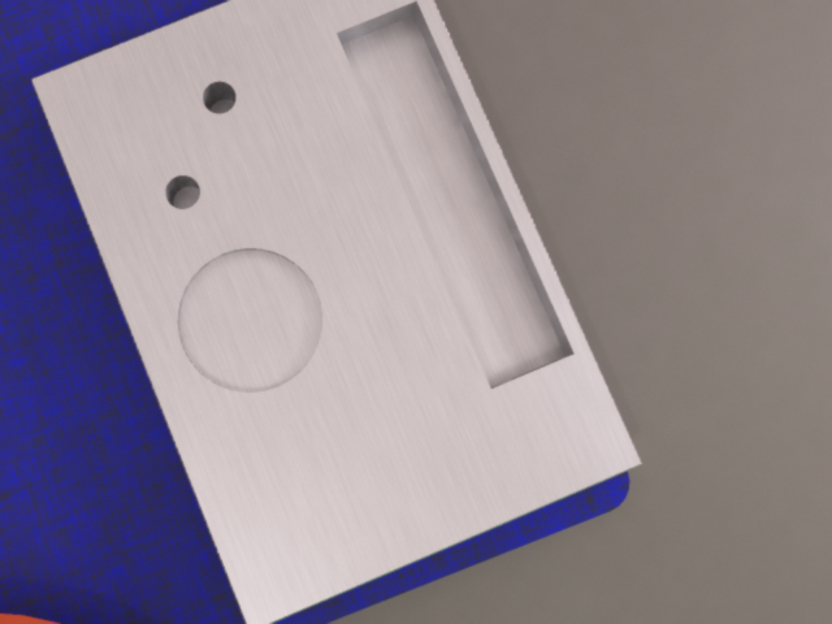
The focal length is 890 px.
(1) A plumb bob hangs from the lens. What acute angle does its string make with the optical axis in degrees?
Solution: 8 deg.
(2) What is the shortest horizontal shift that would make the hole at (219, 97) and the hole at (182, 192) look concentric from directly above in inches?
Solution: 1.4 in.
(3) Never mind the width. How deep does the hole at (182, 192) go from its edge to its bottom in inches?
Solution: 0.6 in.
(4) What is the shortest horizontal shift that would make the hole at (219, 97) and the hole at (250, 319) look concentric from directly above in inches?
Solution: 3.0 in.
